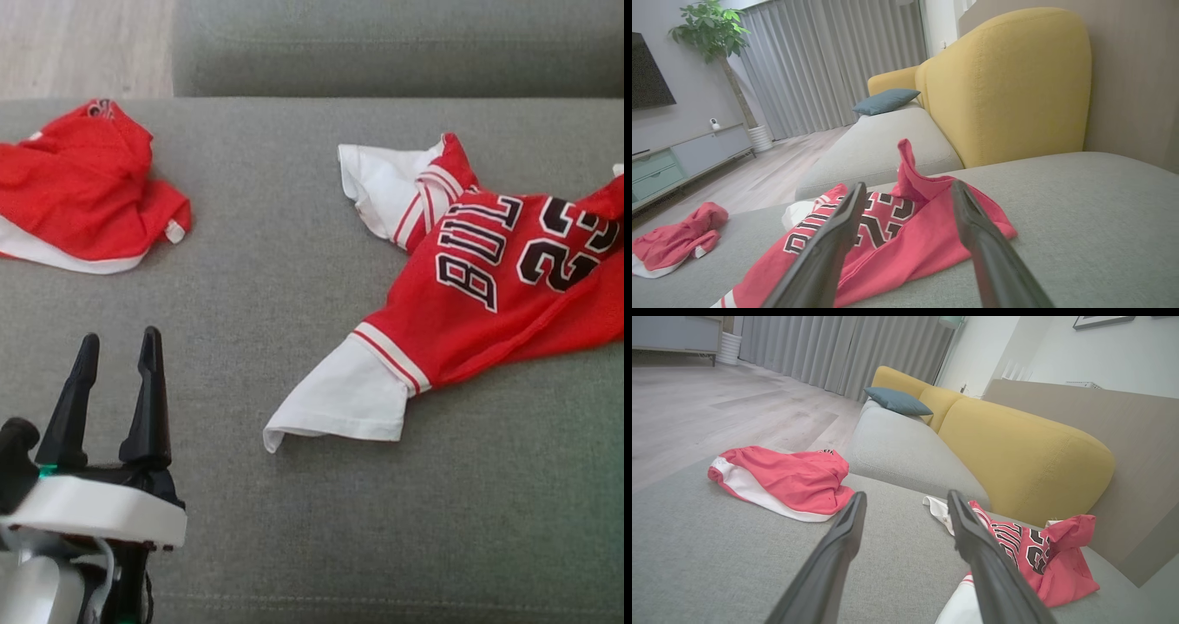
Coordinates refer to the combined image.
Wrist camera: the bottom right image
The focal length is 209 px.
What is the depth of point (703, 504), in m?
0.260
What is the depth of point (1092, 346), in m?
1.225
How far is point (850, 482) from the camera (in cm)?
43.4
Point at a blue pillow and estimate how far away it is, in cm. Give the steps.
Pixel: (897, 401)
Endpoints: (863, 389), (933, 414)
Apparent size = √((933 - 863)² + (414 - 389)²) = 74 px
Actual size ≈ 64.3 cm
Distance from the camera = focal length · actual size / apparent size = 209 · 64.3 / 74 = 181.6 cm
